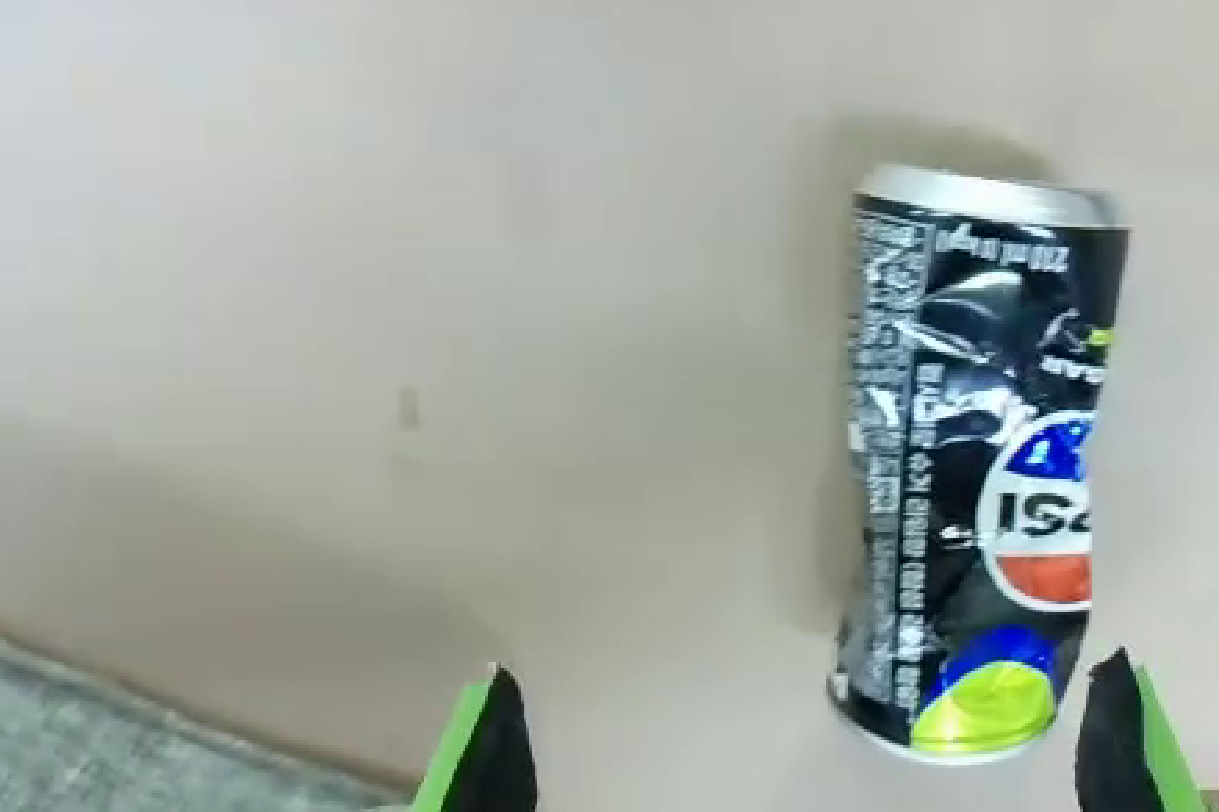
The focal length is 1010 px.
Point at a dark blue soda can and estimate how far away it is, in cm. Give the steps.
Position in the image: (973, 464)
Edge pixels: (850, 457), (1087, 481)
Span in the image = sqrt((1087 - 850)^2 + (481 - 457)^2) = 238 px
Actual span: about 4.4 cm
Depth = focal length * actual span / span in the image = 1010 * 4.4 / 238 = 18.7 cm
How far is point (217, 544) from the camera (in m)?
0.220
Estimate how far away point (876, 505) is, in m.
0.180
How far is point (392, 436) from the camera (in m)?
0.214
